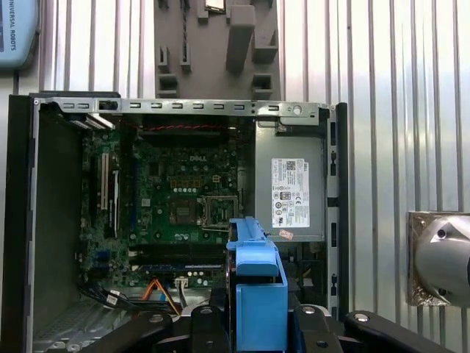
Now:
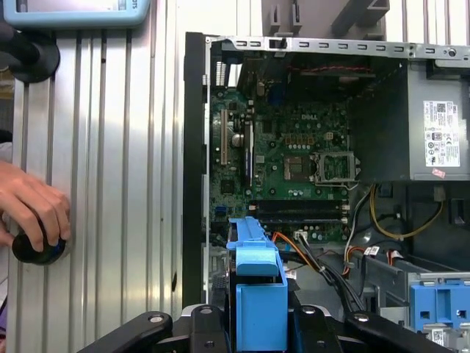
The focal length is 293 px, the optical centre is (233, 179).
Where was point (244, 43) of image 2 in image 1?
[72, 105]
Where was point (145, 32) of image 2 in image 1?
[34, 72]
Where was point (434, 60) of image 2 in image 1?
[279, 117]
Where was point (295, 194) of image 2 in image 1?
[182, 238]
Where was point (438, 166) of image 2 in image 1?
[285, 227]
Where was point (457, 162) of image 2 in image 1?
[306, 223]
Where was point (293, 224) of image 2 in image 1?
[177, 270]
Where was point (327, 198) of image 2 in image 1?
[216, 243]
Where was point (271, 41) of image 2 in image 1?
[101, 102]
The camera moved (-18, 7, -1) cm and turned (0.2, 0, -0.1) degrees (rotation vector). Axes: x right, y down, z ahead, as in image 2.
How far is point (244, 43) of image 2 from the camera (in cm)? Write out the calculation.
Same point in image 1: (72, 105)
Lens distortion: small
With the camera's turn undone = (72, 105) rotated by (-0.2, 0, 0.1) degrees = (72, 106)
Parallax in x = 72 - 244 = -172 px
Pixels from centre = 72 - 233 = -161 px
Depth = (focal length * move right - pixels from centre * move ahead) / parallax = (293 * (-18) - (-161) * (-1)) / (-172) = (-5274 - 161) / (-172) = -5435 / (-172) = 31.6 cm
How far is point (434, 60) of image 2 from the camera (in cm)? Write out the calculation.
Same point in image 1: (279, 117)
Lens distortion: small
With the camera's turn undone = (279, 117) rotated by (-0.2, 0, 0.1) degrees = (279, 118)
Parallax in x = 279 - 434 = -155 px
Pixels from centre = 279 - 233 = 46 px
Depth = (focal length * move right - pixels from centre * move ahead) / parallax = (293 * (-18) - 46 * (-1)) / (-155) = (-5274 - (-46)) / (-155) = -5228 / (-155) = 33.7 cm
